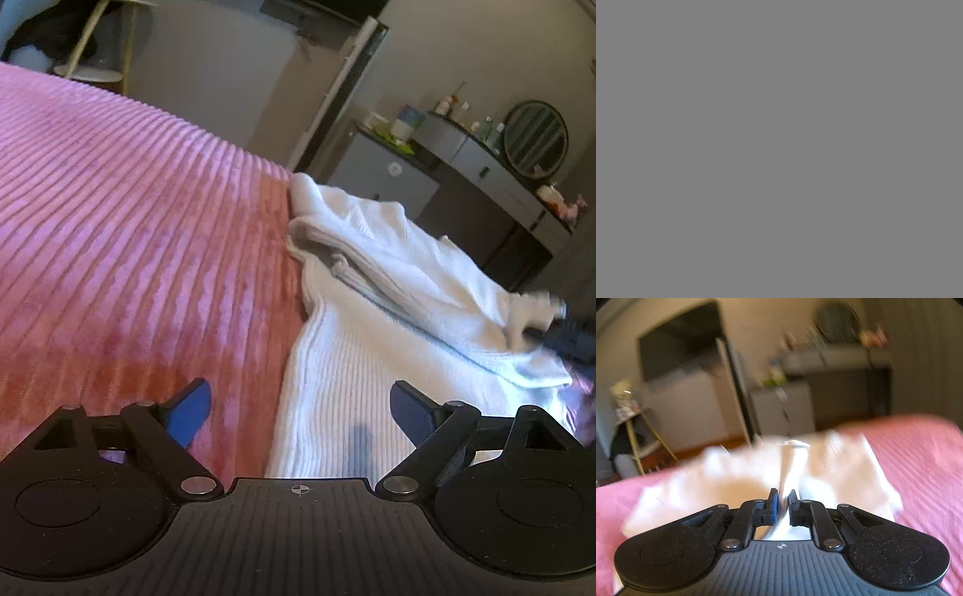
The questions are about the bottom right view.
Q1. Tell me which of the pink bedspread located at (x=917, y=469) and the white garment located at (x=733, y=479) is more distant from the lens.
A1. The white garment

Q2. The spot at pixel (x=722, y=513) — depth?
A2. ~80 millimetres

Q3. Which is closest to the camera between the spot at pixel (x=830, y=346) and the spot at pixel (x=696, y=407)?
A3. The spot at pixel (x=830, y=346)

Q4. Would you say the spot at pixel (x=809, y=363) is behind the spot at pixel (x=895, y=474), depth-wise, from the camera's view? Answer yes or no.
A4. Yes

Q5. Tell me the distance between the white garment located at (x=733, y=479) and the pink bedspread located at (x=917, y=469).
A5. ~306 millimetres

Q6. Which is more close to camera, the spot at pixel (x=778, y=336) or the spot at pixel (x=738, y=429)?
A6. The spot at pixel (x=778, y=336)

Q7. If I drew a straight line from the spot at pixel (x=809, y=363) to the spot at pixel (x=738, y=429), how long would it be?
A7. ~1000 millimetres

